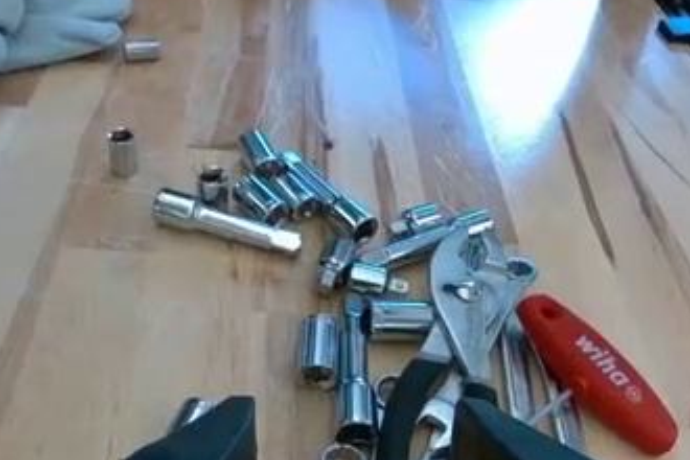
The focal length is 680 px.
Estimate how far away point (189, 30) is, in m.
0.454
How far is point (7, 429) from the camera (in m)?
0.247
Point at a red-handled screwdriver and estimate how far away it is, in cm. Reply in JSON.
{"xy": [603, 375], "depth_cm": 26.2}
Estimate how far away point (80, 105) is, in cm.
38.5
